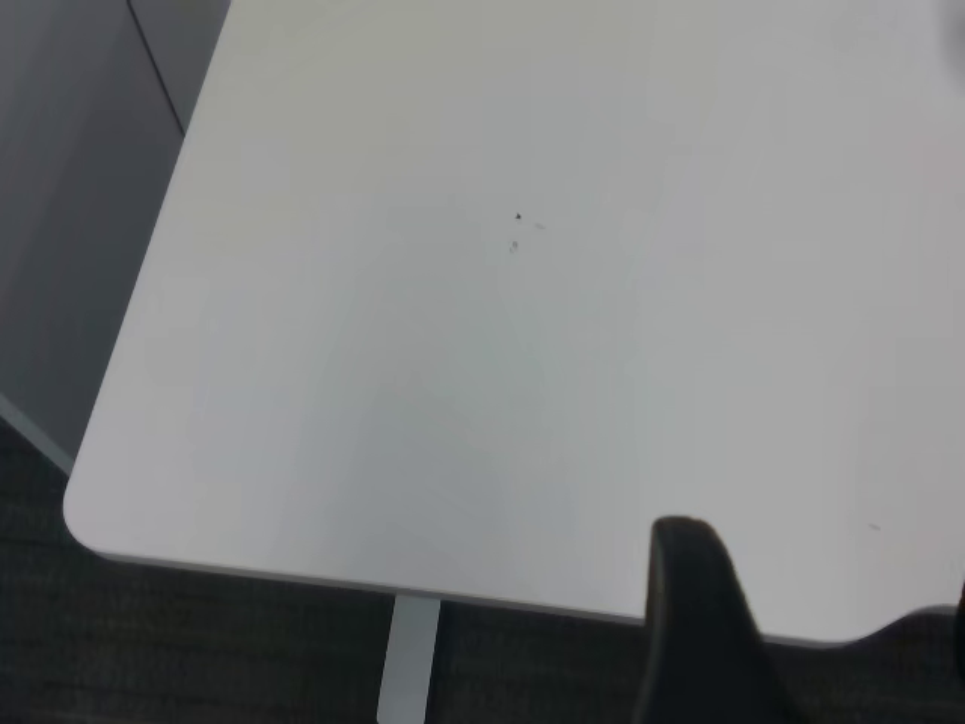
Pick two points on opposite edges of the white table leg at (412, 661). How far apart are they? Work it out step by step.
Actual size ~ 7.1 cm
Endpoints: (384, 658), (432, 664)
Size in the image = sqrt((432 - 384)**2 + (664 - 658)**2) = 48 px
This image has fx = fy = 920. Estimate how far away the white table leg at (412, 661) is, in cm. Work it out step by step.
Depth = focal length * actual size / size in the image = 920 * 7.1 / 48 = 136.1 cm
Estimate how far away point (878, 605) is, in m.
0.467
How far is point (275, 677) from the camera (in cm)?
135.9
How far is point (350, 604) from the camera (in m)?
1.404
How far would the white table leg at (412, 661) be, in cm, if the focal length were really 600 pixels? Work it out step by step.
Depth = focal length * actual size / size in the image = 600 * 7.1 / 48 = 88.8 cm
